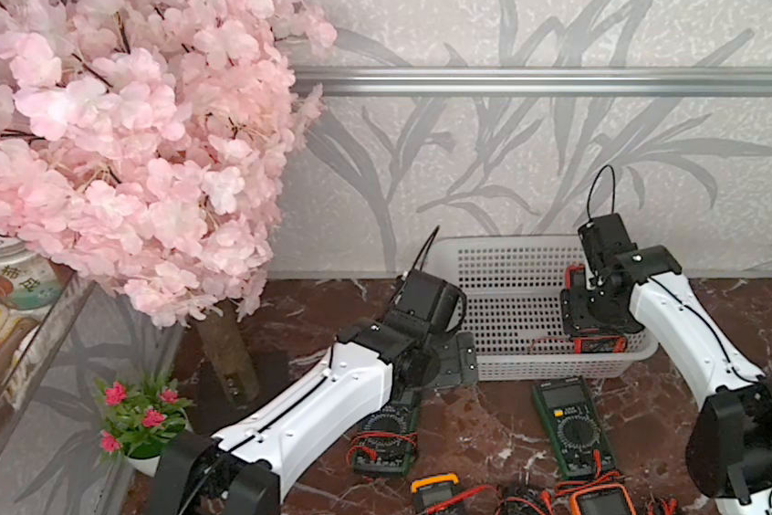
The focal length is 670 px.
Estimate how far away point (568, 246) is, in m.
1.149
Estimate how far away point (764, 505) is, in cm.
69.5
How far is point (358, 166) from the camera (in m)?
1.097
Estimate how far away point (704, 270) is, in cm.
127.6
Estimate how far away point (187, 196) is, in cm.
57.1
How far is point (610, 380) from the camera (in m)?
1.089
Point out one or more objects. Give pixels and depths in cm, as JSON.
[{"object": "pink cherry blossom tree", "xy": [129, 112], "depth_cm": 53.3}, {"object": "patterned round tin", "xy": [36, 284], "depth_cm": 73.7}]
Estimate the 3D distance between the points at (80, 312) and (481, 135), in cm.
61.9
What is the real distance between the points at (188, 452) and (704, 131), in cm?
89.9
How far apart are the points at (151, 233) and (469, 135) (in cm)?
56.7
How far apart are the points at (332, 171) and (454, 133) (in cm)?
21.4
